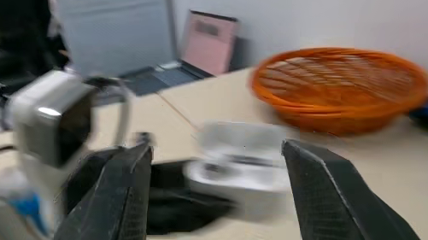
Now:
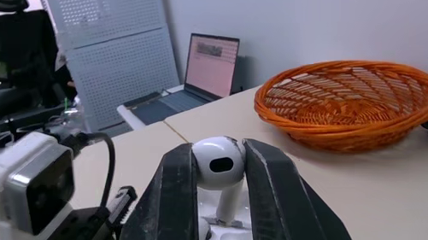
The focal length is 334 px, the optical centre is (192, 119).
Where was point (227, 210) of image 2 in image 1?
moved
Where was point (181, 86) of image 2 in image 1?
[175, 63]
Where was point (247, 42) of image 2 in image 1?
[244, 23]
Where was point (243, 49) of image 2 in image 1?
[239, 29]
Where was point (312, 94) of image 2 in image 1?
[304, 77]
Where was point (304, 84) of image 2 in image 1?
[297, 67]
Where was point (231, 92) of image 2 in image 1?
[224, 71]
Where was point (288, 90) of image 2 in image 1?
[281, 72]
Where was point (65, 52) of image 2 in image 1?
[59, 19]
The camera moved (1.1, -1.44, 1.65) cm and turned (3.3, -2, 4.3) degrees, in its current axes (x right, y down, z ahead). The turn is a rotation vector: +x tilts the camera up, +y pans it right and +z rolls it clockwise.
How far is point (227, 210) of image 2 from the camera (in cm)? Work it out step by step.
In image 1: it moved, so can't triangulate
Depth ≈ 14.2 cm
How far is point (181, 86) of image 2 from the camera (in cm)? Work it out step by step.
In image 1: (175, 63)
Lens distortion: small
Corrected for the turn = (175, 63) rotated by (-3.3, 2, -4.3) degrees = (183, 84)
Shift in x = 183 − 181 = 2 px, too small to triangulate
Depth ≈ 141.7 cm
